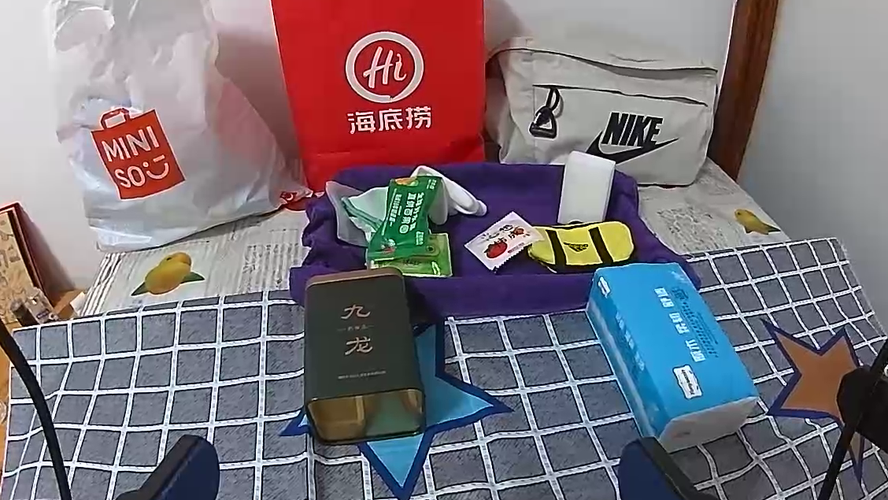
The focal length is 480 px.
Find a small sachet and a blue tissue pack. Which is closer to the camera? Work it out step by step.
Small sachet: pixel (501, 242), depth ≈ 46.7 cm
Blue tissue pack: pixel (667, 358), depth ≈ 31.7 cm
Comparison: 31.7 < 46.7
Answer: blue tissue pack
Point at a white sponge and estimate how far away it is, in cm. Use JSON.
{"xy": [586, 187], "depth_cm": 47.9}
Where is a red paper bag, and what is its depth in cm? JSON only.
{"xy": [379, 64], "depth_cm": 48.1}
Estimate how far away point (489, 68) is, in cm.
57.7
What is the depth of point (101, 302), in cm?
46.1
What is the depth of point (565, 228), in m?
0.489
